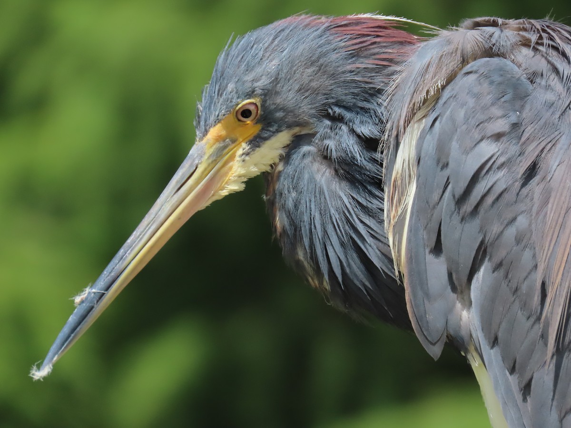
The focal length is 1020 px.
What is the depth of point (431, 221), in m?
0.326
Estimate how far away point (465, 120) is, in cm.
31.8
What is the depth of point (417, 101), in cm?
32.8
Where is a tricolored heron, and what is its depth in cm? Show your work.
Location: (300, 155)
Endpoints: (44, 374), (400, 21)
Size in the image = sqrt((400 - 44)^2 + (374 - 21)^2) = 501 px
Actual size: about 17.2 cm
Depth = focal length * actual size / size in the image = 1020 * 17.2 / 501 = 35.0 cm
